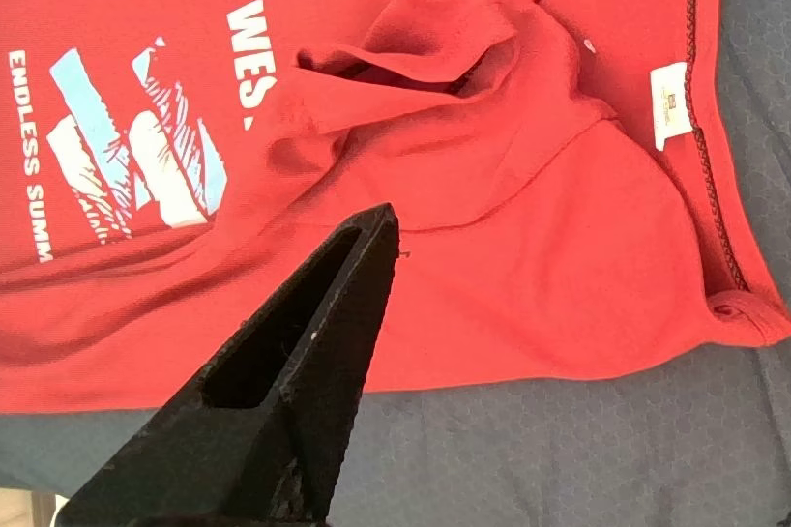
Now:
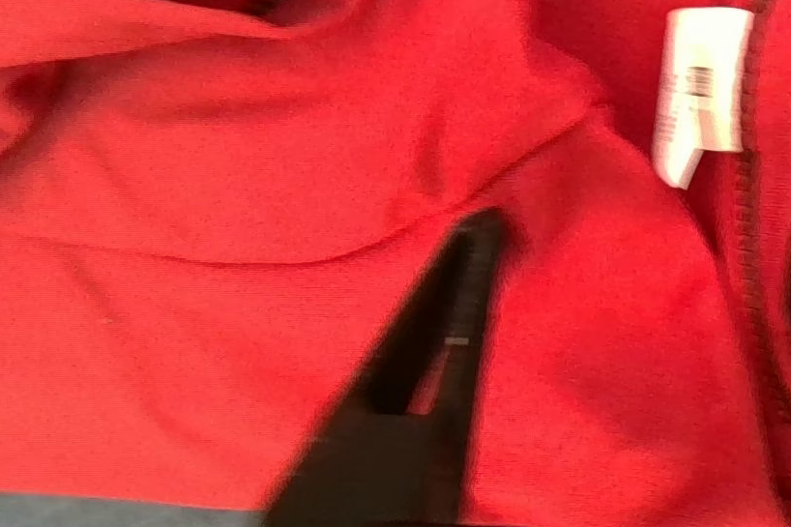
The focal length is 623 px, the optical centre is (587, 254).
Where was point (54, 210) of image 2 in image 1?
[336, 211]
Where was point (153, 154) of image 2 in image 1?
[391, 174]
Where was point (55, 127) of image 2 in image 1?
[344, 165]
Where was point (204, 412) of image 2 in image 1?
[407, 322]
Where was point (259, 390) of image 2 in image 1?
[439, 304]
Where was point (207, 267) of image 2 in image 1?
[414, 234]
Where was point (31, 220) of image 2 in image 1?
[324, 218]
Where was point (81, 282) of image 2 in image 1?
hidden
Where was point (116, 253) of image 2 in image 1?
hidden
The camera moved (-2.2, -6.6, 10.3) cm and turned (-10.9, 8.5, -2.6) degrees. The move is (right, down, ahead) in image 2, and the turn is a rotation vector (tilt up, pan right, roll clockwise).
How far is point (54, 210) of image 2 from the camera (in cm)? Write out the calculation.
Same point in image 1: (336, 211)
Lens distortion: too large to triangulate
Depth ≈ 14.8 cm
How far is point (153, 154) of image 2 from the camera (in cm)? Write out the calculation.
Same point in image 1: (391, 174)
Lens distortion: small
Without the rotation = (391, 174) rotated by (10.9, -8.5, 2.6) degrees = (278, 27)
Shift in y = 27 - 154 = -127 px
Pixels from centre = 27 - 254 = -227 px
Depth = (focal length · move down - pixels from centre · move ahead) / shift = (623 · (-6.6) - (-227) · 10.3) / (-127) = (-4111.8 - (-2338.1)) / (-127) = -1773.7 / (-127) = 14.0 cm
